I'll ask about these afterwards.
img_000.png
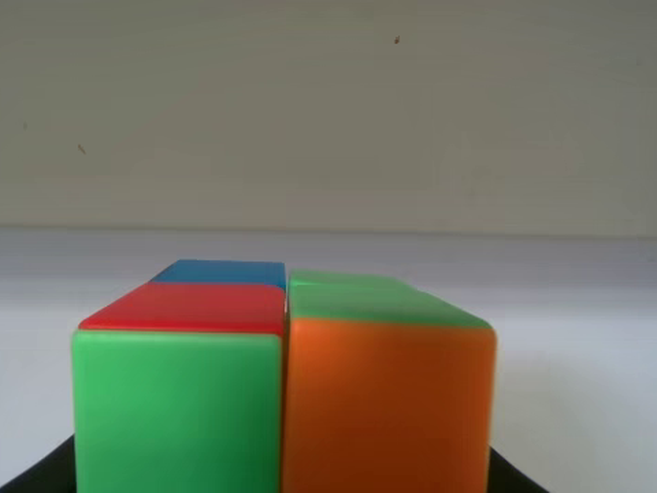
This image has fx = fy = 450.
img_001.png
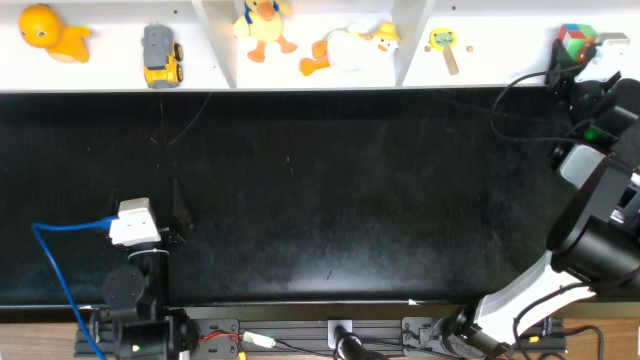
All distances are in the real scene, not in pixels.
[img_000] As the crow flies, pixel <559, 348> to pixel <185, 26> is two hundred twenty millimetres.
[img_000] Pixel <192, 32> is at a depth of one hundred ninety-seven millimetres.
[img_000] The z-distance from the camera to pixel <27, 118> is two hundred millimetres.
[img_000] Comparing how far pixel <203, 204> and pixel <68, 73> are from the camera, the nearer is pixel <68, 73>.
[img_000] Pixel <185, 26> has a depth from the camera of one hundred ninety-five millimetres.
